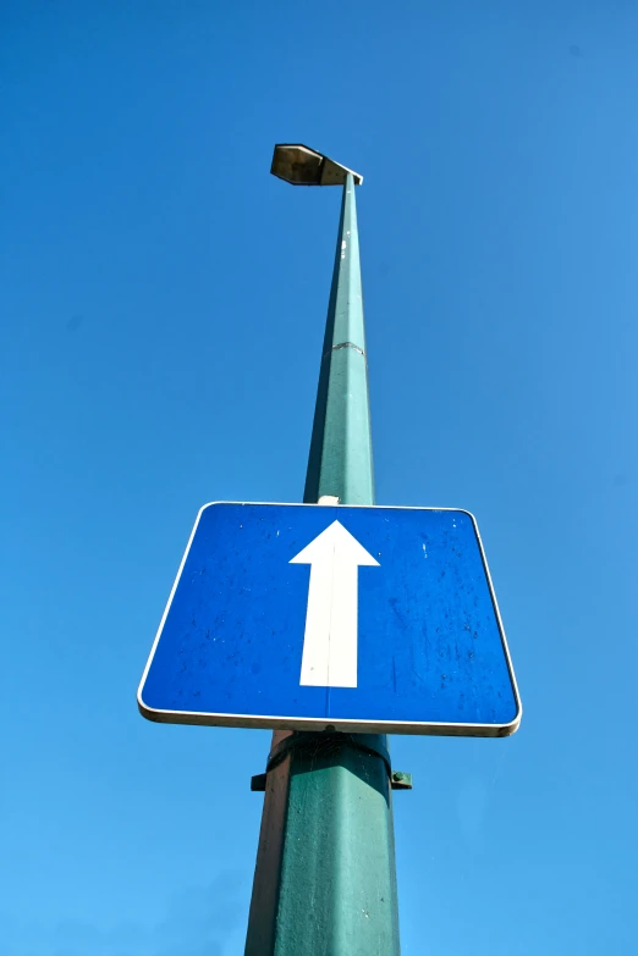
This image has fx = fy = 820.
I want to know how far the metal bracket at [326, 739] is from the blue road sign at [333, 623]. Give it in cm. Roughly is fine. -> Estimated: 20 centimeters.
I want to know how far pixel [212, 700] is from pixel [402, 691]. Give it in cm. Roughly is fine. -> Estimated: 30 centimeters.
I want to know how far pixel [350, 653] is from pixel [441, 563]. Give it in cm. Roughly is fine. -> Estimated: 30 centimeters.
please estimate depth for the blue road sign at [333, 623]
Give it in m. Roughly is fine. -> 1.41 meters or so.
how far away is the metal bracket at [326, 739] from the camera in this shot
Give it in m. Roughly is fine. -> It's about 1.31 meters away.
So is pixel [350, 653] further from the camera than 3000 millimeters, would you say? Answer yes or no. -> No.
